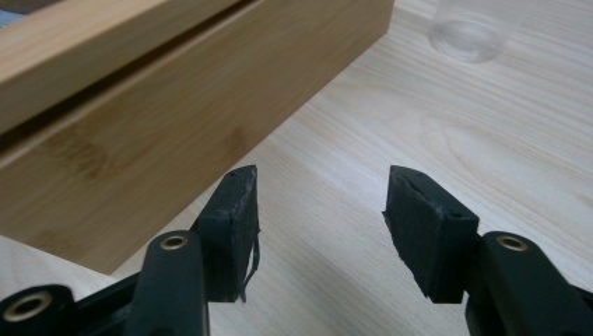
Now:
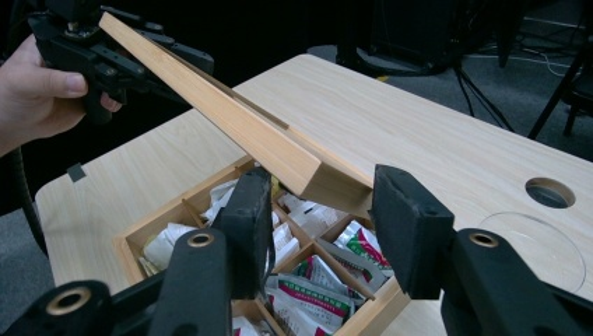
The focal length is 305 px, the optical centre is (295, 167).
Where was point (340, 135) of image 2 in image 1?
out of view
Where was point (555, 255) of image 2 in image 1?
out of view
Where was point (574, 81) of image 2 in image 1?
out of view
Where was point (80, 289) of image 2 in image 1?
on the gripper
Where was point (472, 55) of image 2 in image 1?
out of view
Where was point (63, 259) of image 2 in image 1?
out of view
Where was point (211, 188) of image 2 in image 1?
out of view
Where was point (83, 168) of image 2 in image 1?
out of view
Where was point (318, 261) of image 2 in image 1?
out of view
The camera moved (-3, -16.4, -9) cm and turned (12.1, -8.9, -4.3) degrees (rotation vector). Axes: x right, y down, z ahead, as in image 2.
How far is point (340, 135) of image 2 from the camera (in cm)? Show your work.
Same point in image 1: out of view, so can't triangulate
Estimated depth ≈ 49.4 cm
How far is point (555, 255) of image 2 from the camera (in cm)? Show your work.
Same point in image 1: out of view, so can't triangulate
Estimated depth ≈ 23.1 cm
